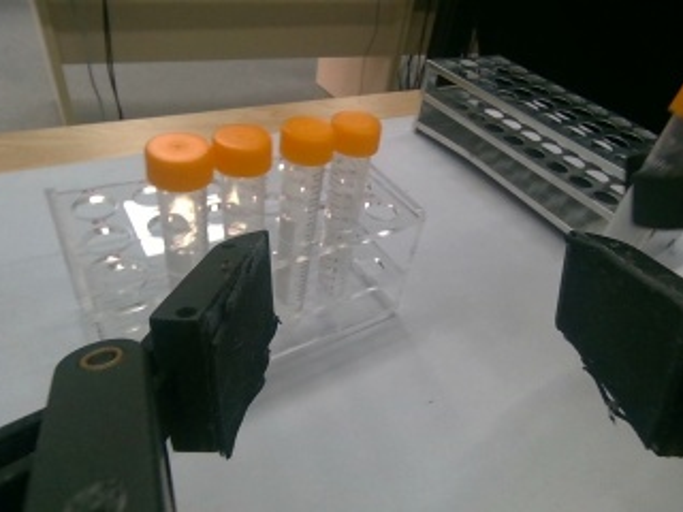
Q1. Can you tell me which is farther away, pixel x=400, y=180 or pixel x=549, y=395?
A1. Pixel x=400, y=180 lies farther out.

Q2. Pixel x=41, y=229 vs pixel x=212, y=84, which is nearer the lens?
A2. Pixel x=41, y=229 is nearer.

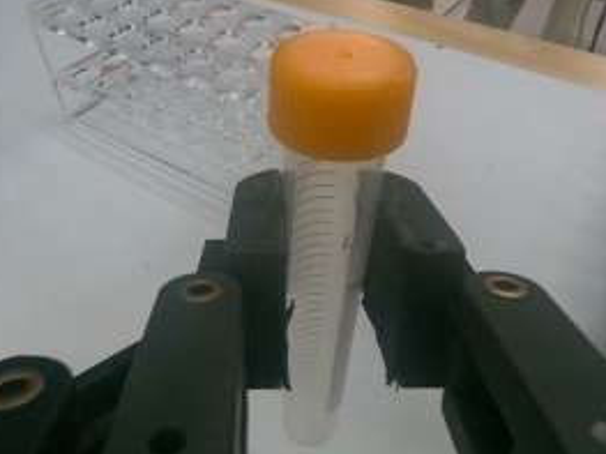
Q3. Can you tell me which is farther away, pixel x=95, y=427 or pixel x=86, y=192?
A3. Pixel x=86, y=192 lies farther out.

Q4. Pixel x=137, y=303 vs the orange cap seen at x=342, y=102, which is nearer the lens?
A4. The orange cap seen at x=342, y=102 is nearer.

